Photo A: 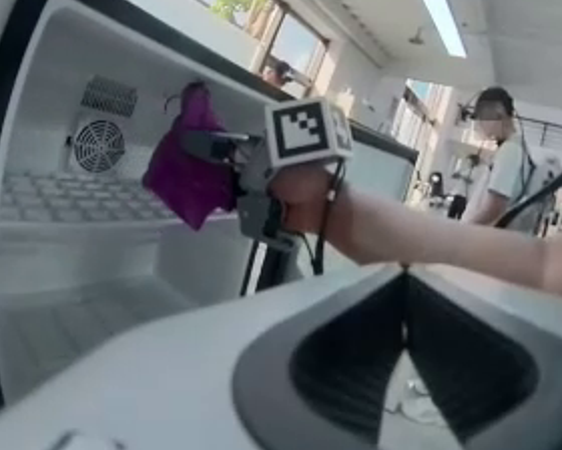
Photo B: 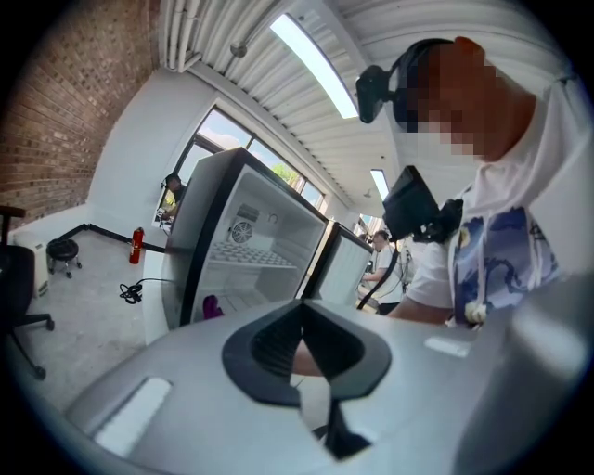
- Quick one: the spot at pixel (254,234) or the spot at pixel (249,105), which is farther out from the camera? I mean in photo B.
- The spot at pixel (249,105).
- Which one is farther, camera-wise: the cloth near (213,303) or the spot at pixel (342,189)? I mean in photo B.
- The spot at pixel (342,189).
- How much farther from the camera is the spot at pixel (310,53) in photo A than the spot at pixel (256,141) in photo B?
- 1.05 m.
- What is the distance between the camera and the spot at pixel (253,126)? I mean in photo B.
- Around 2.06 m.
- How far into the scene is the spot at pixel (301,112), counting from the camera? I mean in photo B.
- Around 1.73 m.
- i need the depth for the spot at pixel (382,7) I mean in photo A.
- Around 2.51 m.
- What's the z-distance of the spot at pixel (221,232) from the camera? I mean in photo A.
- Around 0.54 m.
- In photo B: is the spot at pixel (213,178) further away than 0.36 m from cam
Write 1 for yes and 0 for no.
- 0
